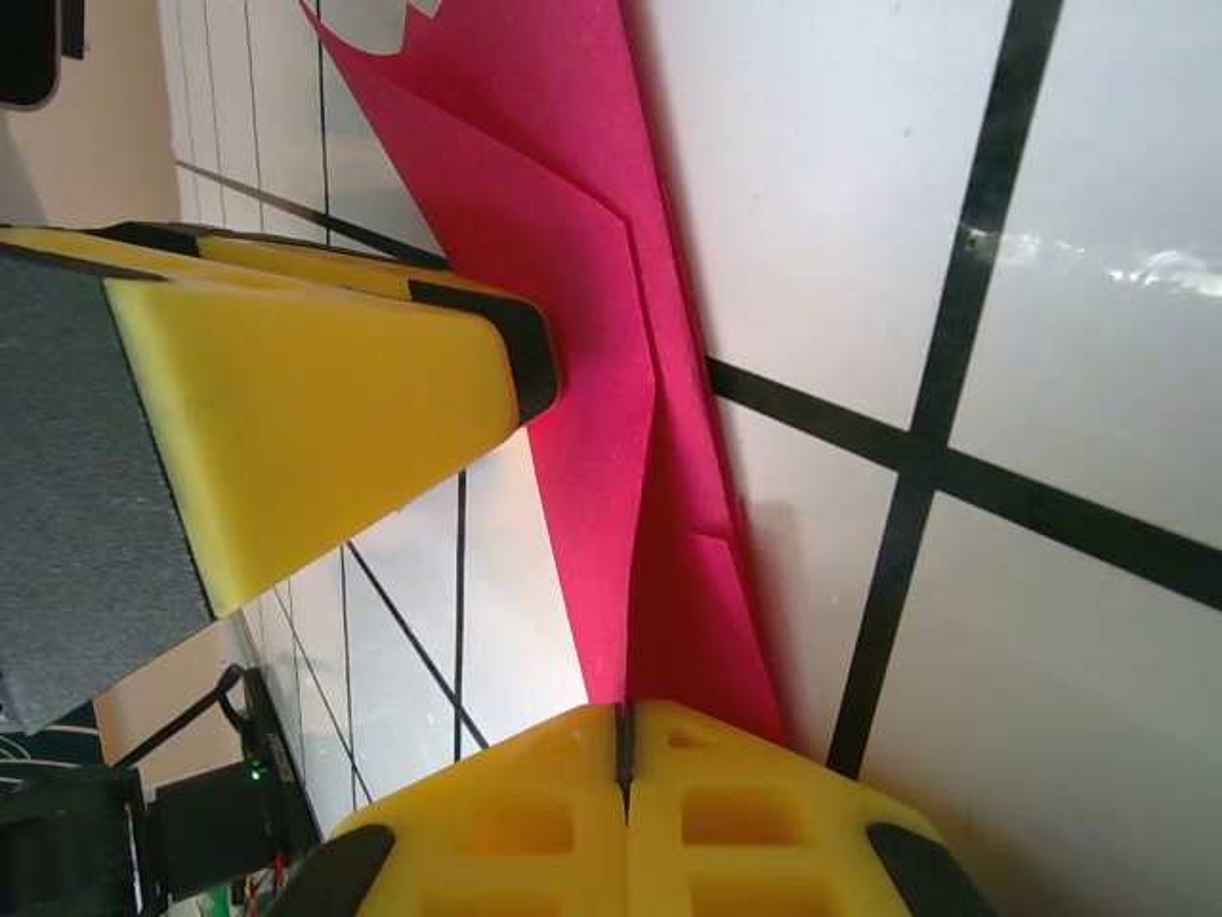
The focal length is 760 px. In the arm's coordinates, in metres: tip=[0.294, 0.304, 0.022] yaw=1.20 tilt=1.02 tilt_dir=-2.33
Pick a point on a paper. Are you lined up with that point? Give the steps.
Paper: pixel (503, 113)
Where the gripper would land if lowered straight down: (700, 719)
Offset right in the image ≈ -0.035 m
Offset up in the image ≈ 0.084 m
Image right, in the arm's axes = (cos(yaw), sin(yaw)) = (cos(1.20), sin(1.20)) = (0.362, 0.932)
Image up, in the arm's axes = (-sin(yaw), cos(yaw)) = (-0.932, 0.362)
Move = offset right * image right + offset up * image up = -0.035 * (0.362, 0.932) + 0.084 * (-0.932, 0.362) = (-0.091, -0.002) m
Target = tip + move = (0.294, 0.304) + (-0.091, -0.002) = (0.203, 0.302) m
Distance to move = sqrt((-0.091)^2 + (-0.002)^2) = 0.091 m
Lined up (within 0.02 m)? 0.091 >= 0.02, so no
